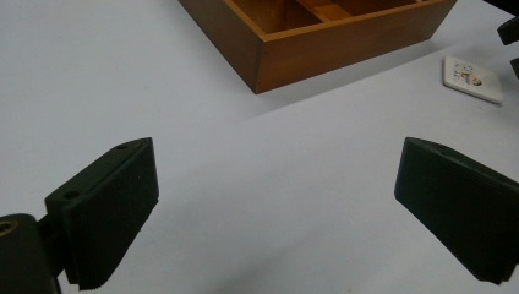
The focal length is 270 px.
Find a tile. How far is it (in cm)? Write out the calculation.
Position in the image: (471, 77)
Edge pixels: (442, 68), (502, 90)
Span in the image = sqrt((502 - 442)^2 + (90 - 68)^2) = 64 px
Actual span: about 6.3 cm
Depth = focal length * actual span / span in the image = 270 * 6.3 / 64 = 26.6 cm
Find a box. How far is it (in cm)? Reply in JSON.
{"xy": [342, 49], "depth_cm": 24.2}
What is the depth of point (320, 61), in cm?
23.9
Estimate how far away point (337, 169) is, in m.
0.19
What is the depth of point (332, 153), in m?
0.20
